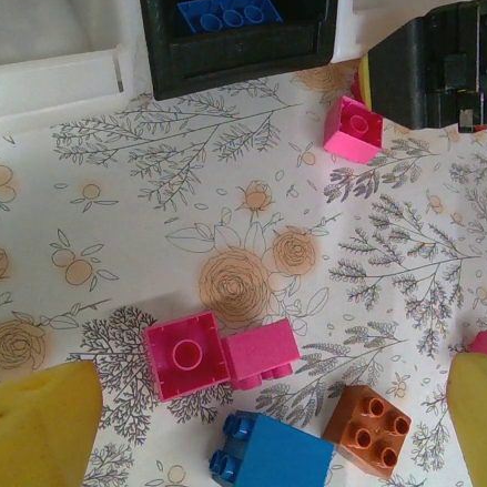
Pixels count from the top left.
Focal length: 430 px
If a gradient fades the image to black at its bottom edge, which of the pink brick at 260,354 or the blue brick at 265,453 would be dimmed more?
the blue brick
Claim one: the blue brick at 265,453 sits left of the magenta brick at 354,129. Claim two: the blue brick at 265,453 sits right of the magenta brick at 354,129. Which claim is true, the first claim or the second claim?
the first claim
Put a dot at the midpoint of the blue brick at 265,453 and the magenta brick at 354,129: is the blue brick at 265,453 to the dot's left or right?
left
If you convert top-origin pixel y to y-up coordinates using y' = height - y, which has the smaller y', the pink brick at 260,354 or the blue brick at 265,453?
the blue brick
